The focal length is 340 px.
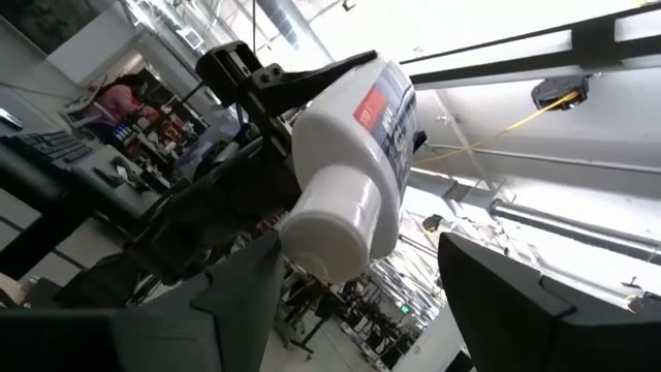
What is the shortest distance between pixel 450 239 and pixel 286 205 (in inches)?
6.67

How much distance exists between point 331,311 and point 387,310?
87.1cm

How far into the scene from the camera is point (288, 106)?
21.8cm

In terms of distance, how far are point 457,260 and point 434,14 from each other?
2.706 meters

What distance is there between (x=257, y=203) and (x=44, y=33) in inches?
227.51

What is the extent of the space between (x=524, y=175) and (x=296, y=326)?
13.163 feet

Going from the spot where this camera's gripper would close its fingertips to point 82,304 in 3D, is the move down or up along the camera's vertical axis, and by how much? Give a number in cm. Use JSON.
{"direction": "down", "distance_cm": 14.7}

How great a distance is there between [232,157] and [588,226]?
137.19 inches

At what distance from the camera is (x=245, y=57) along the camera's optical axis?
0.814 ft

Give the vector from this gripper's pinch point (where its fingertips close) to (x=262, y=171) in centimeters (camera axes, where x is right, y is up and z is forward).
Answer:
(-5.9, 3.0, 13.2)

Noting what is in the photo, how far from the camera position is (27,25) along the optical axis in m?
4.284

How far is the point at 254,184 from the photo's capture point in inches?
9.71

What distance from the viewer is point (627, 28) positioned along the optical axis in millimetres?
1070

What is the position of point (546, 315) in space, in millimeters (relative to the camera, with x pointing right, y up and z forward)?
(38, -23, 59)

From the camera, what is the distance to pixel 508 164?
124.58 inches

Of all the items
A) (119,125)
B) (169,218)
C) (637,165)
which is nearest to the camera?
(169,218)

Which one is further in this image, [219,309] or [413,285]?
[413,285]

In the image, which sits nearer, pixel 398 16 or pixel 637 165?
pixel 637 165

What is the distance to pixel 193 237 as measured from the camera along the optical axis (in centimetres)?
28.2

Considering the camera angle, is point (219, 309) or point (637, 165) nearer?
point (219, 309)

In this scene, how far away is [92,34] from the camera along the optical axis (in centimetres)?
435.1

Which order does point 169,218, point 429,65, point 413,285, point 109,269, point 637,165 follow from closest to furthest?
point 169,218
point 109,269
point 429,65
point 637,165
point 413,285

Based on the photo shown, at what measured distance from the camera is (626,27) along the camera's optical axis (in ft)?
3.510

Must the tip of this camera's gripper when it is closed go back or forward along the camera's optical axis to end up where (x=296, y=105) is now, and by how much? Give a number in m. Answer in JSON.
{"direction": "forward", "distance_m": 0.110}

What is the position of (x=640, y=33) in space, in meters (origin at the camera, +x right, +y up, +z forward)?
(0.978, 0.484, 1.056)

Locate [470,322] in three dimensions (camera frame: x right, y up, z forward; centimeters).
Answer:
(3.6, -3.5, 8.5)

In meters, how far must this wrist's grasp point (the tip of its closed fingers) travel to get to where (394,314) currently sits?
5.474
